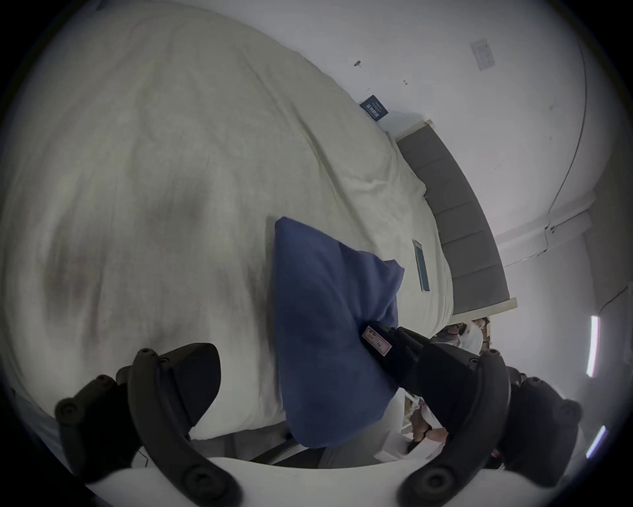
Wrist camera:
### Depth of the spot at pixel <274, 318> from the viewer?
6.0 in

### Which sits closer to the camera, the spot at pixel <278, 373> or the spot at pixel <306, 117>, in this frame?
the spot at pixel <278, 373>

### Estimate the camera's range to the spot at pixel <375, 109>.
35.9 in

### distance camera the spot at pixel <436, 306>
22.1 in

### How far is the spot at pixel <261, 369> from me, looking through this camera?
5.1 in

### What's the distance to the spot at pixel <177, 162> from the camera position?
4.7 in

